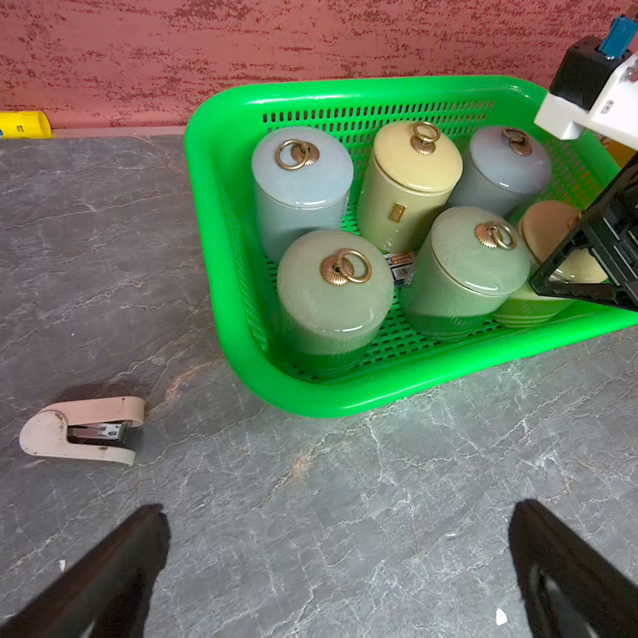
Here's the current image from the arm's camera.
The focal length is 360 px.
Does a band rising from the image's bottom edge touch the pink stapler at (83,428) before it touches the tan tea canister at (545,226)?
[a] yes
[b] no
[a]

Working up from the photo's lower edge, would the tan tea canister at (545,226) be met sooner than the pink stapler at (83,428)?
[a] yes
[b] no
[b]

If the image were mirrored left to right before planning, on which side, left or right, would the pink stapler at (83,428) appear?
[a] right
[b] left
[a]

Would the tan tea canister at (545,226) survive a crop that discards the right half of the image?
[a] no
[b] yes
[a]

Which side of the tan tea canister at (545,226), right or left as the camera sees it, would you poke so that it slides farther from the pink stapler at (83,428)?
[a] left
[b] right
[a]

